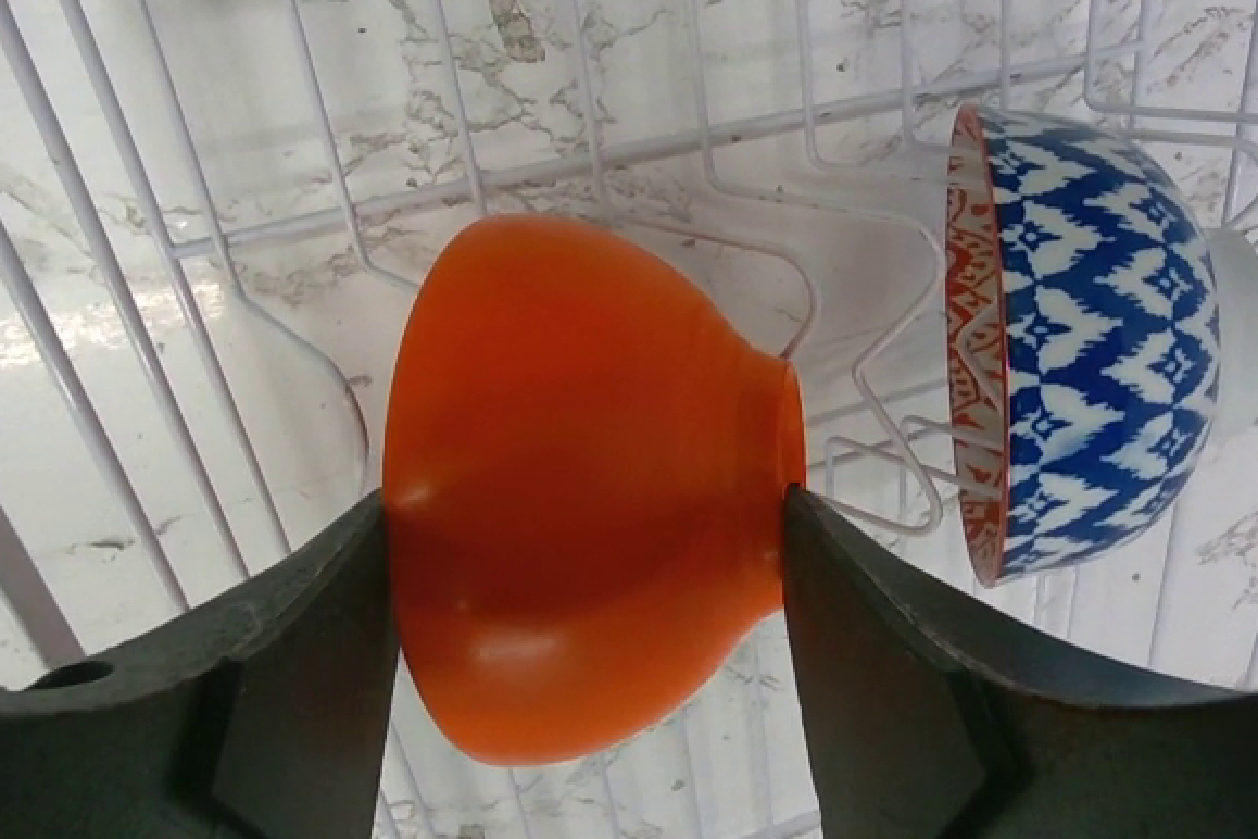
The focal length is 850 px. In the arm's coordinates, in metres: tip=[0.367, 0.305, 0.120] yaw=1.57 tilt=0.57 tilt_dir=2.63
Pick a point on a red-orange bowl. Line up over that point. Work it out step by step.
Red-orange bowl: at (579, 485)
Going straight down, the gripper lands at: (596, 516)
Gap right in the image ≈ -0.005 m
Gap up in the image ≈ 0.013 m
Image right, in the arm's axes = (cos(yaw), sin(yaw)) = (cos(1.57), sin(1.57)) = (0.001, 1.000)
Image up, in the arm's axes = (-sin(yaw), cos(yaw)) = (-1.000, 0.001)
Move = gap right · image right + gap up · image up = -0.005 · (0.001, 1.000) + 0.013 · (-1.000, 0.001) = (-0.013, -0.005) m
New position = tip + move = (0.367, 0.305) + (-0.013, -0.005) = (0.354, 0.300) m
Distance to move = √((-0.013)² + (-0.005)²) = 0.014 m
Lined up before the move (within 0.02 m)? 0.014 < 0.02, so yes
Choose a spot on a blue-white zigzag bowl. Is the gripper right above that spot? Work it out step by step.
Blue-white zigzag bowl: at (1078, 340)
Going straight down, the gripper lands at: (596, 516)
Gap right in the image ≈ 0.091 m
Gap up in the image ≈ 0.026 m
Image right, in the arm's axes = (cos(yaw), sin(yaw)) = (cos(1.57), sin(1.57)) = (0.001, 1.000)
Image up, in the arm's axes = (-sin(yaw), cos(yaw)) = (-1.000, 0.001)
Move = gap right · image right + gap up · image up = 0.091 · (0.001, 1.000) + 0.026 · (-1.000, 0.001) = (-0.026, 0.091) m
New position = tip + move = (0.367, 0.305) + (-0.026, 0.091) = (0.341, 0.396) m
Distance to move = √((-0.026)² + 0.091²) = 0.095 m
Lined up (within 0.02 m)? 0.095 ≥ 0.02, so no
